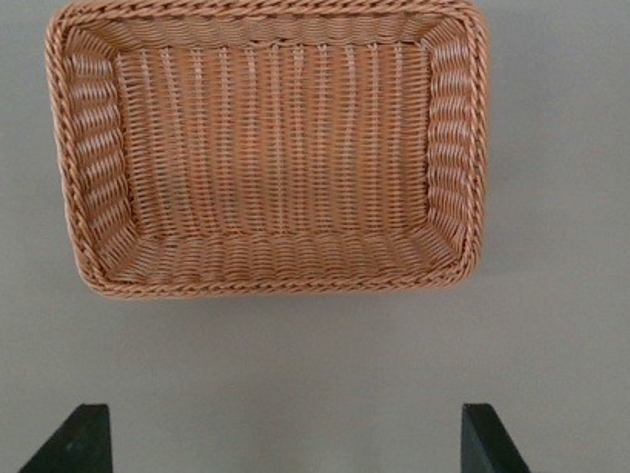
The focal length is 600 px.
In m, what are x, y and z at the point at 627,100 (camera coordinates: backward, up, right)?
(-0.532, 0.124, 0.287)

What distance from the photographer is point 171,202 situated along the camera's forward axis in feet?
1.783

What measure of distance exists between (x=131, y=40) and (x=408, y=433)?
464mm

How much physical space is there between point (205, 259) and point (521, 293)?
12.05 inches

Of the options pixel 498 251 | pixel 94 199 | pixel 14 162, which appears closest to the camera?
pixel 94 199

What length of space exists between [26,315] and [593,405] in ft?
1.890

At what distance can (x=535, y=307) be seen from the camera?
0.592m

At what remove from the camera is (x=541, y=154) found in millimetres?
545

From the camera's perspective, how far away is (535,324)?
1.961 ft

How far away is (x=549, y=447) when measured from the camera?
2.108 ft

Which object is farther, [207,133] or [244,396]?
[244,396]

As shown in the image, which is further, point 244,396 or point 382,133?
point 244,396

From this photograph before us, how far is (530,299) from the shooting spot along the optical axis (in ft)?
1.934

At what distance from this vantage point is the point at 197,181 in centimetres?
53.8

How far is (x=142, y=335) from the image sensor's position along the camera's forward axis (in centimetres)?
58.5

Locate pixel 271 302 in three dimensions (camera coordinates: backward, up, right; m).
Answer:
(-0.579, -0.062, -0.041)

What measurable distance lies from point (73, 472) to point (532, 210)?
1.658 feet

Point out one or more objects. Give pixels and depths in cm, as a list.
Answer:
- brown basket (273,5): 44.0 cm
